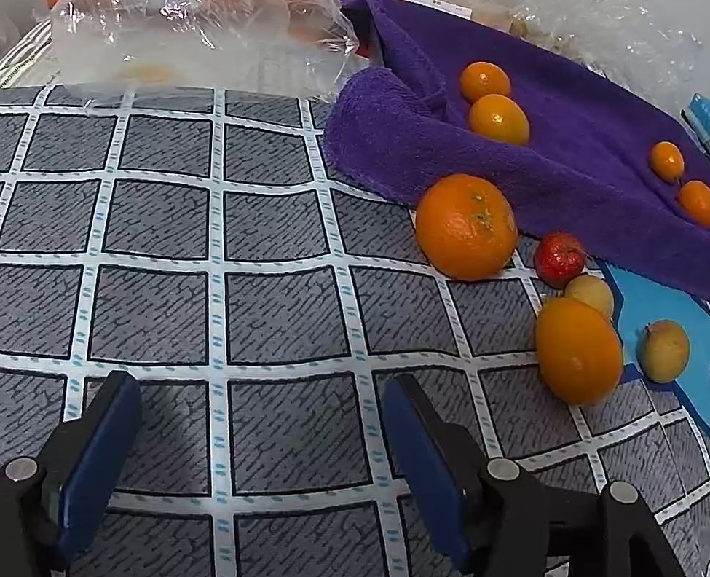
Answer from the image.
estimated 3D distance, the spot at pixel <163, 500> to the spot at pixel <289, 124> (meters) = 0.167
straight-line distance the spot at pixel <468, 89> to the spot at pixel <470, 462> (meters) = 0.233
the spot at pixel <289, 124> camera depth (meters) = 0.198
